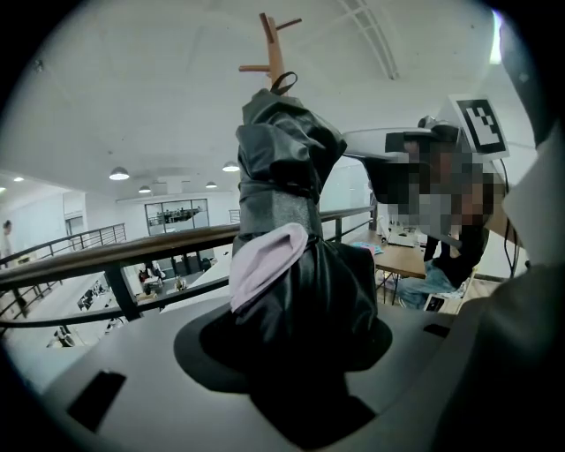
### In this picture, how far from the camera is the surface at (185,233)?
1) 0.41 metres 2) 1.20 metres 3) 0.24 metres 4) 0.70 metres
1

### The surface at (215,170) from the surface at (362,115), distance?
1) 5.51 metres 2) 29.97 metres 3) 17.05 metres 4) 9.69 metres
1

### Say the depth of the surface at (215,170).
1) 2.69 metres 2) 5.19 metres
2

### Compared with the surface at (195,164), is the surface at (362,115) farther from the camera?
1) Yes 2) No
2

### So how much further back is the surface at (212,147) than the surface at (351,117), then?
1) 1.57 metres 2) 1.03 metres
1

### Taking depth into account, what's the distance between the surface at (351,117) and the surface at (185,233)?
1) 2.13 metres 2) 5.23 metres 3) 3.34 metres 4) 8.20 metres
3

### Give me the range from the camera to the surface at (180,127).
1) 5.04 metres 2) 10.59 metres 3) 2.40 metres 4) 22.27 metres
3

